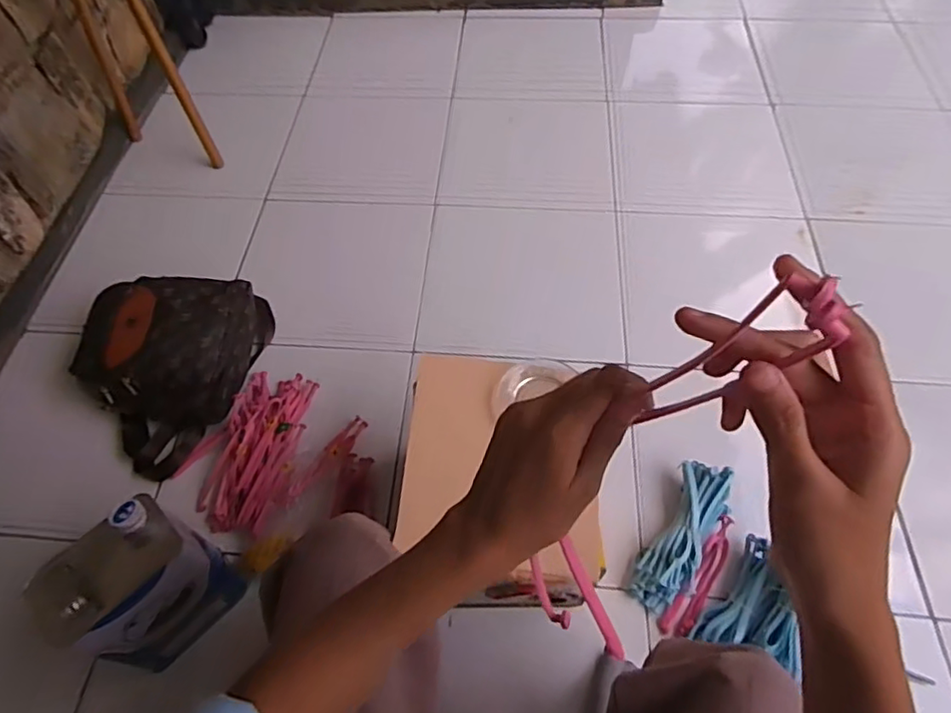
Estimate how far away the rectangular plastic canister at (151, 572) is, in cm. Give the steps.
Edge pixels: (57, 646), (189, 526)
Real span ≈ 23.3 cm
Apparent span = sqrt((189 - 57)^2 + (646 - 526)^2) = 178 px
Focal length ≈ 600 px
Depth = focal length * real span / apparent span = 600 * 23.3 / 178 = 78.5 cm
